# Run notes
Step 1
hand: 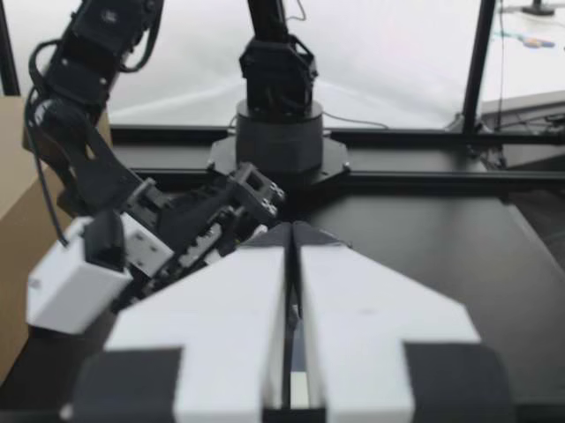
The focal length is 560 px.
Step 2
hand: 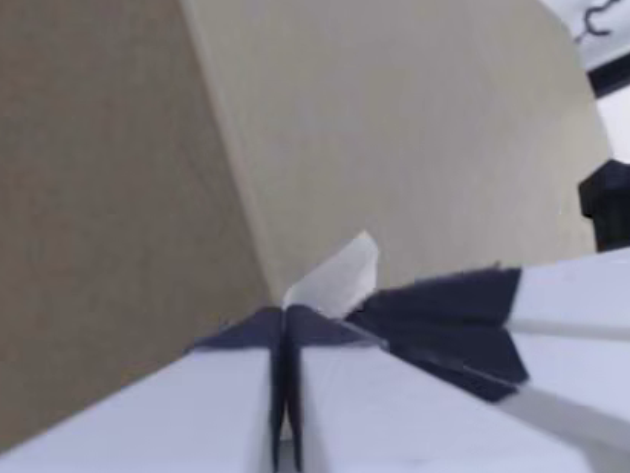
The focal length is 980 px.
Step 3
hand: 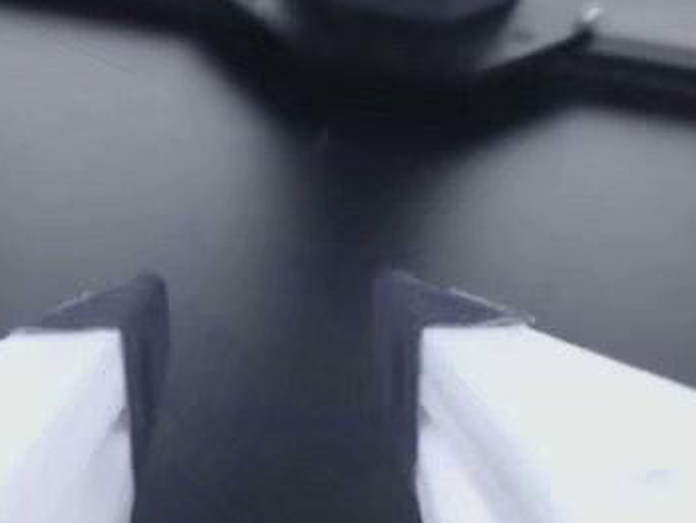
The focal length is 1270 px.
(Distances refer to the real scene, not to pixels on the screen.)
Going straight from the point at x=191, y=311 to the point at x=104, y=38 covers eighteen centimetres.
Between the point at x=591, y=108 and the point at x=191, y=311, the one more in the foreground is the point at x=191, y=311.
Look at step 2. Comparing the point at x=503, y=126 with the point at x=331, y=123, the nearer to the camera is the point at x=331, y=123.
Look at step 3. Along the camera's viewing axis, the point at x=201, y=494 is forty-one centimetres out.
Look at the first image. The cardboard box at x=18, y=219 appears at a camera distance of forty-eight centimetres.
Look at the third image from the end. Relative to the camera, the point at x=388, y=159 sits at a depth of eighty-six centimetres.
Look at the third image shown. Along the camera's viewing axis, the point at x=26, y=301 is forty-six centimetres out.
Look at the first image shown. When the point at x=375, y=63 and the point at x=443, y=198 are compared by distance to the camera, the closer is the point at x=443, y=198.
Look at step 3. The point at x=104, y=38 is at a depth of fifty-nine centimetres.
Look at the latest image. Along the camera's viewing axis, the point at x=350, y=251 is fifty-one centimetres out.
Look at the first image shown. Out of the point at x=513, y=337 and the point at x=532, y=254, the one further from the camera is the point at x=532, y=254.
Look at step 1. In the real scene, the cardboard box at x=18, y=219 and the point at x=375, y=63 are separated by seventy centimetres, point to point.
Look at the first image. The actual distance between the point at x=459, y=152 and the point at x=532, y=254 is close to twenty-eight centimetres.
